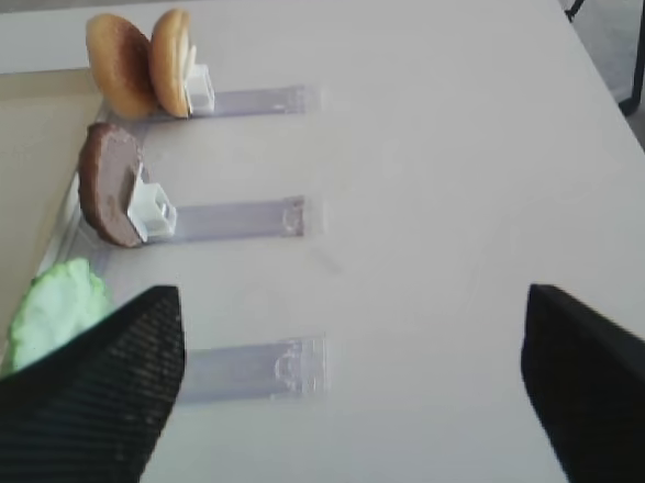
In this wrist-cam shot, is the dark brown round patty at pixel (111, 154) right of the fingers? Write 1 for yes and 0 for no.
0
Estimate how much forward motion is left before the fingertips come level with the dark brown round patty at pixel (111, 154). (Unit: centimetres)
Approximately 25.1 cm
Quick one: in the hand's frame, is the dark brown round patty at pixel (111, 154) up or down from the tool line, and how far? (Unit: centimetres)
3.2 cm down
